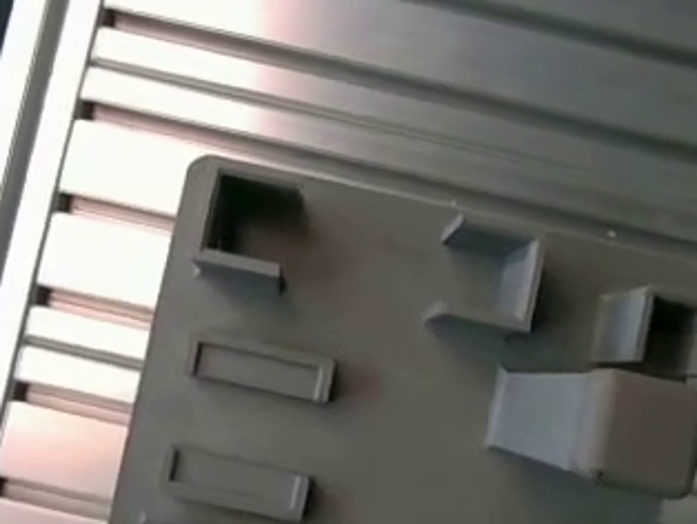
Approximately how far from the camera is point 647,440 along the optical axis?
0.219 meters

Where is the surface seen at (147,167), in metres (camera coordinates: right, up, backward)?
(-0.084, 0.039, -0.367)

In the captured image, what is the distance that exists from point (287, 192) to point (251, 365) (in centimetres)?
6.9

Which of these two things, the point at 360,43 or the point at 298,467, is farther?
the point at 360,43

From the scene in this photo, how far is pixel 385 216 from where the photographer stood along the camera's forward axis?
36.3cm

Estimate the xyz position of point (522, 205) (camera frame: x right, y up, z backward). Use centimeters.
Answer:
(7.2, 2.3, -37.5)

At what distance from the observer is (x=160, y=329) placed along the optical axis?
1.153ft

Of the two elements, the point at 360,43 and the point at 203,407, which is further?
the point at 360,43

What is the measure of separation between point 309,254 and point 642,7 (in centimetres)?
17.7

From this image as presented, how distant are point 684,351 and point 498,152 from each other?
0.362ft

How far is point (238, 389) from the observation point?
349mm

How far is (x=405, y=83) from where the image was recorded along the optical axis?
0.379 meters

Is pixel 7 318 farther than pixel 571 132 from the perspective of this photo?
No

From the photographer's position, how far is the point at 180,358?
13.77 inches

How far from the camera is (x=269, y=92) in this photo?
1.229 feet

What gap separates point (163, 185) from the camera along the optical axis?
36.6cm

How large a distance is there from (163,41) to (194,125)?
3.8cm

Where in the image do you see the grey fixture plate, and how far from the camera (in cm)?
(378, 376), 35.4 cm
